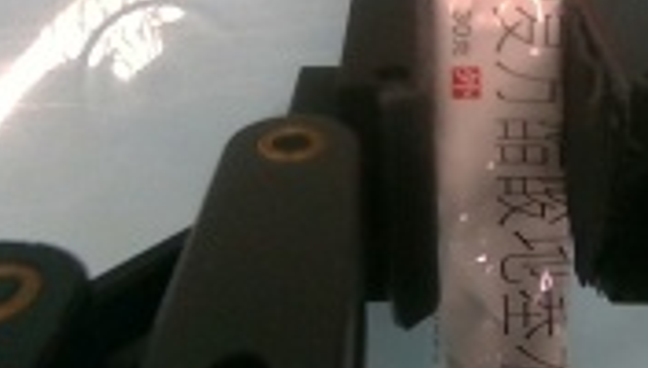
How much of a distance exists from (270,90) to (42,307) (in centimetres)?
6.5

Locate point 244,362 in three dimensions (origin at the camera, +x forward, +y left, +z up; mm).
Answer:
(57, 5, -12)

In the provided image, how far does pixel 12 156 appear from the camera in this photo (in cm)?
12.5

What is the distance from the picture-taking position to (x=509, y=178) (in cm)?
9.4

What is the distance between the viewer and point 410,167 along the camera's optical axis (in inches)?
3.26

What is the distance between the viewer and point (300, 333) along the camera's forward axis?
58mm

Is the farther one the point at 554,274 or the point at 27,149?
the point at 27,149

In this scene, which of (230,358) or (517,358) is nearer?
(230,358)

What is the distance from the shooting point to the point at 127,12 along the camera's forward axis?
123mm

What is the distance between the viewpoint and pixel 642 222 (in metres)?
0.081

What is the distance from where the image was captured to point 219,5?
0.122 meters

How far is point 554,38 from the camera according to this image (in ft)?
0.303

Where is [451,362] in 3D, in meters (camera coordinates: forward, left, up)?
(0.097, -0.016, -0.021)

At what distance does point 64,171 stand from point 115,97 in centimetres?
1.3

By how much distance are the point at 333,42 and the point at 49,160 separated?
0.149 feet

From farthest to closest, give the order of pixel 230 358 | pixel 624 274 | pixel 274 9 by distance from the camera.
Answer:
pixel 274 9 → pixel 624 274 → pixel 230 358

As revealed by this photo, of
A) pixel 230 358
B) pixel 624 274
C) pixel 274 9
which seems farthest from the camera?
pixel 274 9

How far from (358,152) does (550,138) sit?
28mm

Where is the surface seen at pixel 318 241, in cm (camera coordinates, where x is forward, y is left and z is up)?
(6.7, 0.0, -0.5)

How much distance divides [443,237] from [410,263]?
0.011 metres

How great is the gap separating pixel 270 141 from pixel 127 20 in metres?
0.053

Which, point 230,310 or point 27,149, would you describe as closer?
point 230,310

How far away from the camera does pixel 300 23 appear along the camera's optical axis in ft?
0.403
